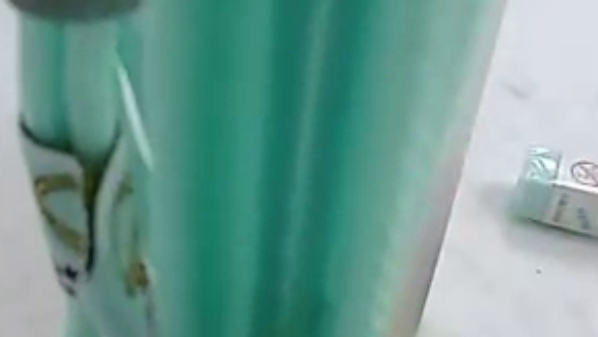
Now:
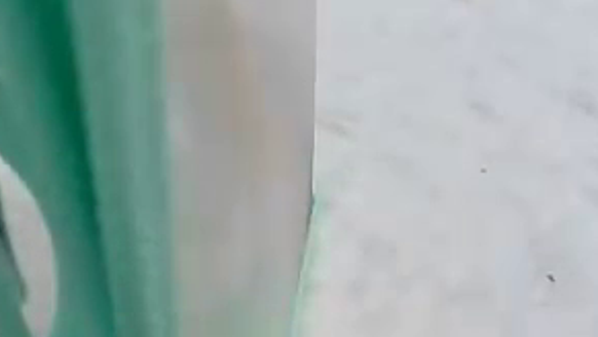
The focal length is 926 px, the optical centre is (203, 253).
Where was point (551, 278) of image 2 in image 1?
out of view
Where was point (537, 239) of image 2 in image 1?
out of view
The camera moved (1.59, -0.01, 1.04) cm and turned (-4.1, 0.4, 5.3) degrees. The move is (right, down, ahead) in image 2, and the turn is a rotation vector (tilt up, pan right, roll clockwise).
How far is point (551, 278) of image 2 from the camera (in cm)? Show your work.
Match in image 1: out of view, so can't triangulate
Estimated depth ≈ 22.7 cm
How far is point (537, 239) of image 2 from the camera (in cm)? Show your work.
Match in image 1: out of view, so can't triangulate
Estimated depth ≈ 23.6 cm
